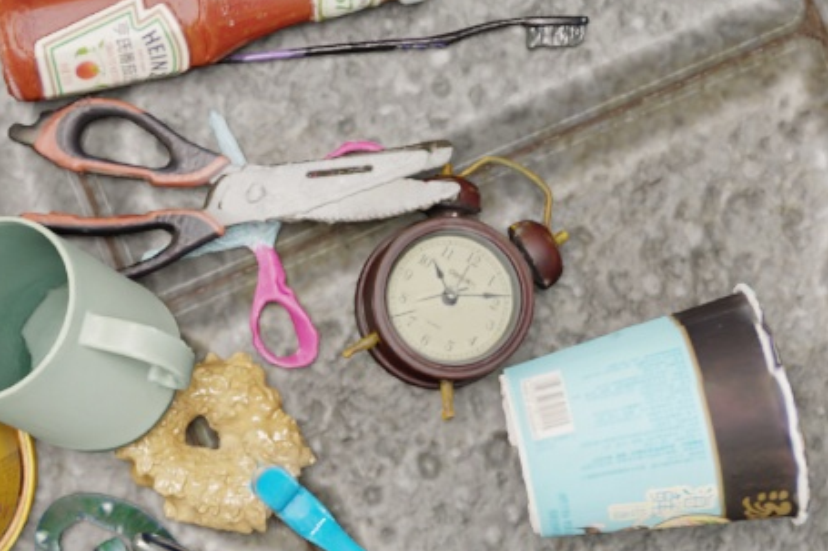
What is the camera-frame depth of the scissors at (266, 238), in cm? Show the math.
Edge pixels: (341, 142), (297, 368)
Physical span across the view ≈ 11.1 cm
Span in the image = sqrt((341 - 297)^2 + (368 - 142)^2) = 230 px
Focal length ≈ 1670 px
Distance from the camera = focal length * physical span / span in the image = 1670 * 11.1 / 230 = 80.6 cm
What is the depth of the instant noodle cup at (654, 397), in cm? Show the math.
Edge pixels: (519, 467), (791, 398)
Physical span across the view ≈ 12.8 cm
Span in the image = sqrt((791 - 519)^2 + (467 - 398)^2) = 281 px
Distance from the camera = focal length * physical span / span in the image = 1670 * 12.8 / 281 = 76.1 cm
